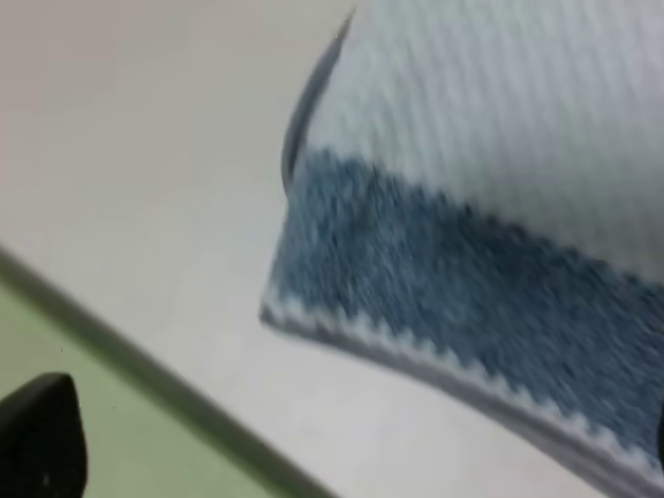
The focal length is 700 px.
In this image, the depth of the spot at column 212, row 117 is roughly 9.9 inches.
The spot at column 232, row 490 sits 10.1 inches from the camera.
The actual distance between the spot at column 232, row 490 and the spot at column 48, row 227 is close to 4.9 inches.
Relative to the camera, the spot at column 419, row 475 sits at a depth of 9.2 inches.
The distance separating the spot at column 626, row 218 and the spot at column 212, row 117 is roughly 5.6 inches.
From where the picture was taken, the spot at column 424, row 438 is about 9.1 inches away.
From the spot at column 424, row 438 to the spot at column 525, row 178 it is 3.6 inches.
